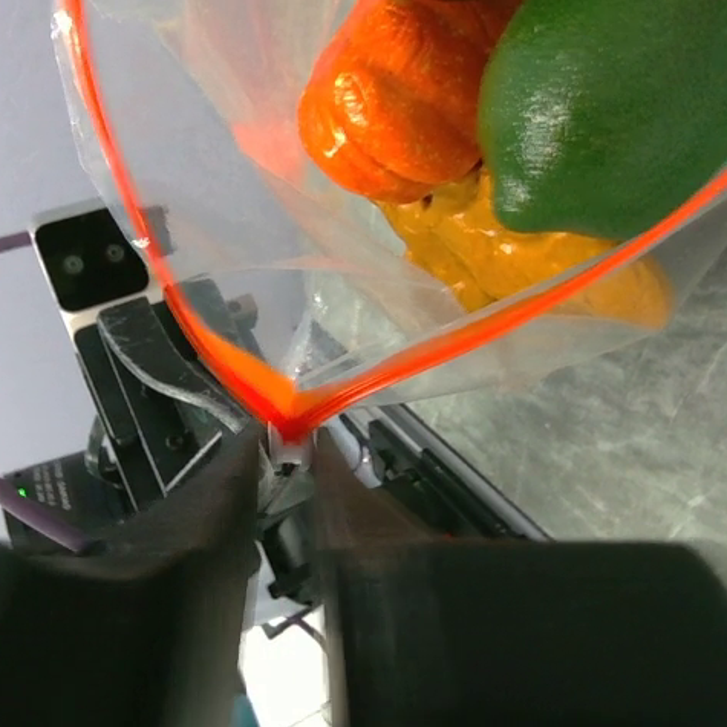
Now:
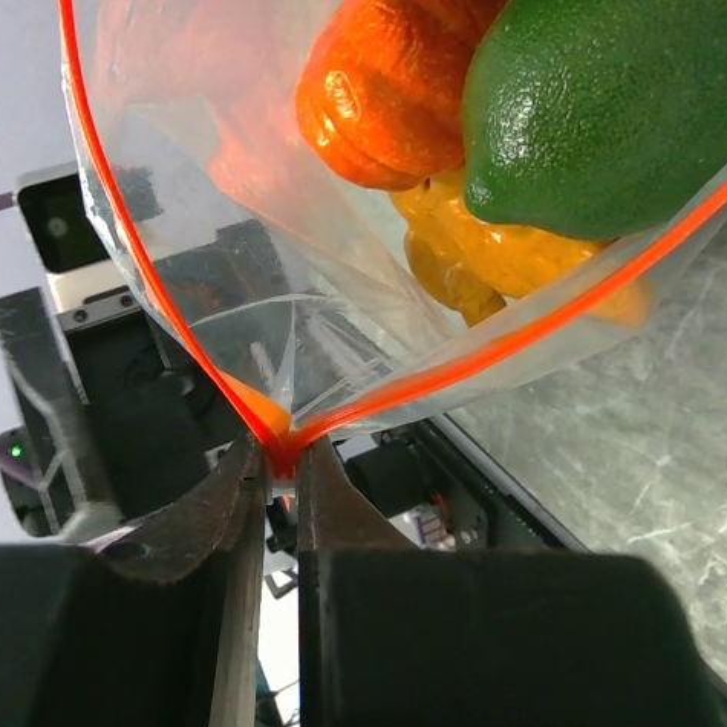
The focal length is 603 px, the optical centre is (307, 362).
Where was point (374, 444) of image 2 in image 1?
[378, 482]
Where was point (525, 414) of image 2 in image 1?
[541, 450]
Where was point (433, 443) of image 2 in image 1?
[440, 479]
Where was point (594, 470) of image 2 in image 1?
[618, 510]
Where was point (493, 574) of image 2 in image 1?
on the gripper
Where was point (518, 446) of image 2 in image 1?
[533, 483]
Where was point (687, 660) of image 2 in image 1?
on the gripper
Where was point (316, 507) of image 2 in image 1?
on the gripper
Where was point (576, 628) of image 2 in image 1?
on the gripper
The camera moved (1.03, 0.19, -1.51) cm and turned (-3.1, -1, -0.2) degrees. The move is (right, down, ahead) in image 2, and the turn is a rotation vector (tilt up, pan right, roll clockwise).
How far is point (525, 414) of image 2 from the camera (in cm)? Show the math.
Same point in image 1: (541, 450)
Lens distortion: small
Without the rotation = (541, 450) rotated by (3.1, 1, 0.2) degrees = (551, 418)
Shift in x = 551 - 525 = 26 px
Pixels from centre = 551 - 307 = 244 px
Depth = (focal length * move right - pixels from centre * move ahead) / shift = (603 * 1.03 - 244 * (-1.51)) / 26 = (621.09 - (-368.44)) / 26 = 989.53 / 26 = 38.1 cm
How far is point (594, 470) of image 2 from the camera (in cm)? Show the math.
Same point in image 1: (618, 510)
Lens distortion: small
Without the rotation = (618, 510) rotated by (3.1, 1, 0.2) degrees = (627, 478)
Shift in x = 627 - 594 = 33 px
Pixels from centre = 627 - 307 = 320 px
Depth = (focal length * move right - pixels from centre * move ahead) / shift = (603 * 1.03 - 320 * (-1.51)) / 33 = (621.09 - (-483.2)) / 33 = 1104.29 / 33 = 33.5 cm
